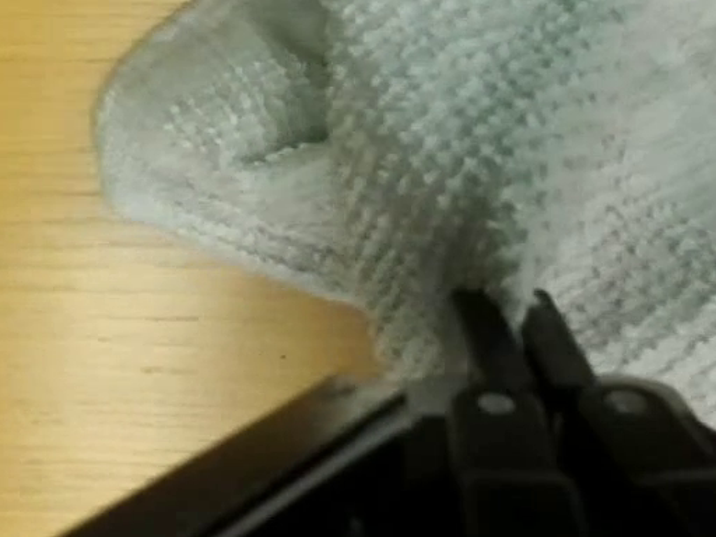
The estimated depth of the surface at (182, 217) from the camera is 10.2 inches.
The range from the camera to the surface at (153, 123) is 9.9 inches.
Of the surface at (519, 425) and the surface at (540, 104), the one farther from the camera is the surface at (540, 104).
